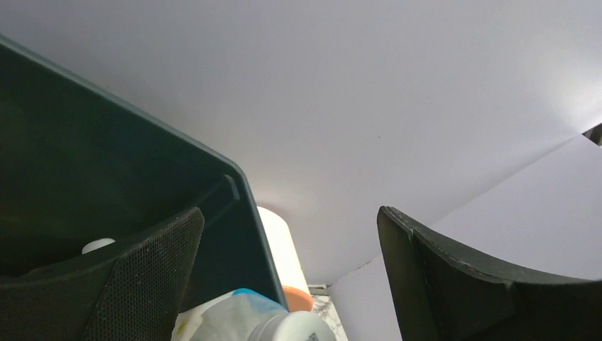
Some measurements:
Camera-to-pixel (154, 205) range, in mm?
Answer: 374 mm.
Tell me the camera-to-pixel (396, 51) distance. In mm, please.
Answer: 415 mm.
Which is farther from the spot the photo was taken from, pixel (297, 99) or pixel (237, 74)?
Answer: Pixel (297, 99).
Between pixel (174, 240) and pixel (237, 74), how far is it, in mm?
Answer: 287 mm.
